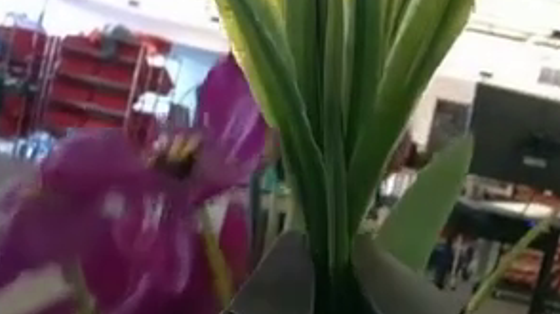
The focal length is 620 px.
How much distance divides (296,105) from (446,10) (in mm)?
32

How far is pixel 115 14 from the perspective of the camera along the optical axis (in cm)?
521.6

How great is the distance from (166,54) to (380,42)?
212.74 inches

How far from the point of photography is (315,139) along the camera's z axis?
0.108m

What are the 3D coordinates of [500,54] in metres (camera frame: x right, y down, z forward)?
(1.612, -0.755, 4.539)

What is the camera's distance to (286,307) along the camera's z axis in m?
0.074

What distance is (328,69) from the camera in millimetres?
108

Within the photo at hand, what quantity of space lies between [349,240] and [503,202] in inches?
113.86

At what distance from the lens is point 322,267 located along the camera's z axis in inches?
3.74

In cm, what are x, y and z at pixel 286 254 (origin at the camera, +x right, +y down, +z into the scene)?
(0.1, 1.5, 9.3)

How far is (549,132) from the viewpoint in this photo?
2.791 metres

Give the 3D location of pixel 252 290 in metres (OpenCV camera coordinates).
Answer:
(-0.004, 0.017, 0.080)

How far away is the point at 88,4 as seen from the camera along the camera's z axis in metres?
5.159

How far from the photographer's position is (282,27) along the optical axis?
0.111 metres

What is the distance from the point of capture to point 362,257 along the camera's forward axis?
93mm

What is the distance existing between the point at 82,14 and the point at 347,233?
5.461m
